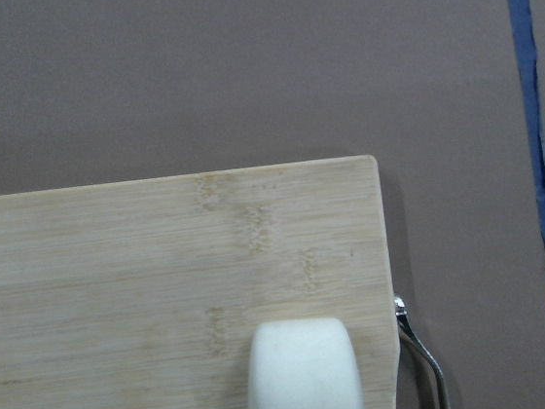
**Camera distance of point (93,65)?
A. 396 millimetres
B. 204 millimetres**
B. 204 millimetres

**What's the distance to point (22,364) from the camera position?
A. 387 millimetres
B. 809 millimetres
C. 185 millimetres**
C. 185 millimetres

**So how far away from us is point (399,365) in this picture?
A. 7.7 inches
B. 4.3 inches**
A. 7.7 inches

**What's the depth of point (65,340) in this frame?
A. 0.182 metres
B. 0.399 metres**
A. 0.182 metres

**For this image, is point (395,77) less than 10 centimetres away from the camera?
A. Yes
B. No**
B. No

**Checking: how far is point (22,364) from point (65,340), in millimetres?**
21 millimetres

